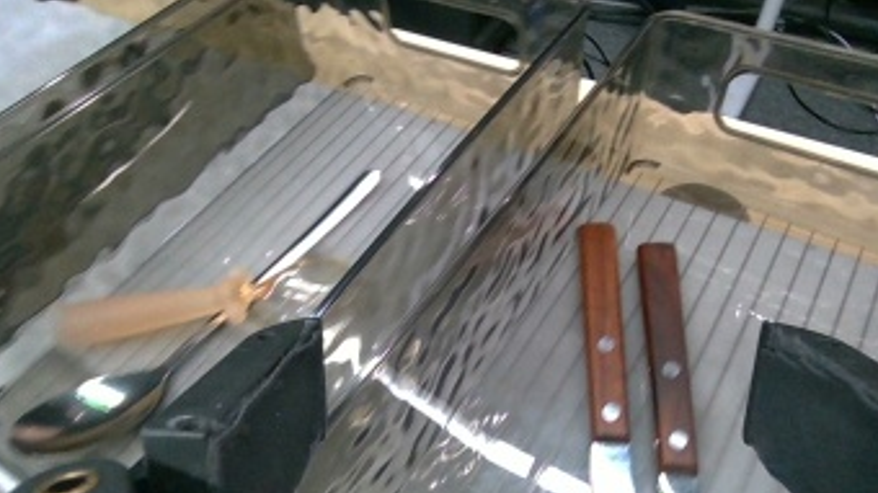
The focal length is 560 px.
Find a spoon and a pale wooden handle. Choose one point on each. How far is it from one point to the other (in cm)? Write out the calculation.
Spoon: at (99, 406), depth: about 20.9 cm
Pale wooden handle: at (145, 311), depth: about 23.9 cm
Offset across the image: about 3.6 cm
Depth offset = 23.9 - 20.9 = 3.0 cm
Distance = sqrt(offset across the image^2 + depth offset^2) = sqrt(3.6^2 + 3.0^2) = 4.7 cm
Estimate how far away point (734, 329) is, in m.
0.222
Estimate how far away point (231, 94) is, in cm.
29.2
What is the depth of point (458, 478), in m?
0.198
